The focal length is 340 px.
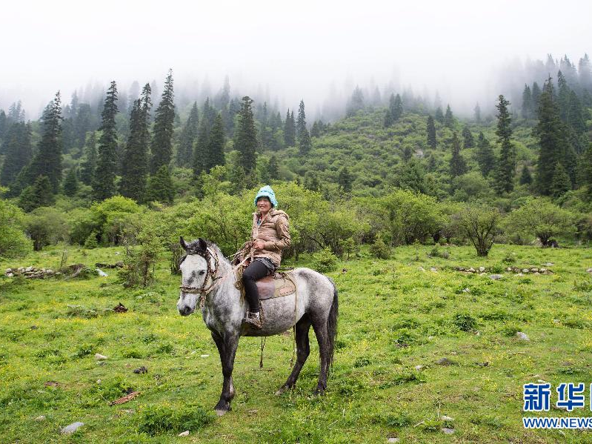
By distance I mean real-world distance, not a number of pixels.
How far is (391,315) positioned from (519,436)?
815cm

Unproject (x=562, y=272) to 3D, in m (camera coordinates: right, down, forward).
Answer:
(15.51, 2.93, 19.36)

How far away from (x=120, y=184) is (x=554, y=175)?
81304mm

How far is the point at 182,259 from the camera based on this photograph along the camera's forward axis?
6188 mm

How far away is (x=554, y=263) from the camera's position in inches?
923

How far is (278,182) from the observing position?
49532 mm

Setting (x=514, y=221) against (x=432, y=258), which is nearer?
(x=432, y=258)

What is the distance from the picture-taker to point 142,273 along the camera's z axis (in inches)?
846

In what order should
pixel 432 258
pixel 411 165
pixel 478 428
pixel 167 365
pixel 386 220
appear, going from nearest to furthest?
pixel 478 428
pixel 167 365
pixel 432 258
pixel 386 220
pixel 411 165

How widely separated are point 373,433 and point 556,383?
391 cm

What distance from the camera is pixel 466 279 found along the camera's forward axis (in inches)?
683

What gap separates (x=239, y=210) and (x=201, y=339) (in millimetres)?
14163

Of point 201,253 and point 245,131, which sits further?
point 245,131

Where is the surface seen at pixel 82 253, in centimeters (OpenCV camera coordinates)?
(-2082, 311, 3392)

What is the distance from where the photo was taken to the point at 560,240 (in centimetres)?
4123

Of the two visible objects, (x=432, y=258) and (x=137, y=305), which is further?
(x=432, y=258)

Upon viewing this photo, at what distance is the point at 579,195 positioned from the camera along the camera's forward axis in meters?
53.8

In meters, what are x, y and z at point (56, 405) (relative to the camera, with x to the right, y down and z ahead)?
(-4.87, 3.73, 7.09)

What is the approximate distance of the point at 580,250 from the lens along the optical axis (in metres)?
29.5

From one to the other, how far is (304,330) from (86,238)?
48823 mm

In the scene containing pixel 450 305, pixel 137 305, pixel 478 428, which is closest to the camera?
pixel 478 428

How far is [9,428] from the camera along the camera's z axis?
6.17 metres

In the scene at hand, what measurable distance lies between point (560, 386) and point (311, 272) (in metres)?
5.02
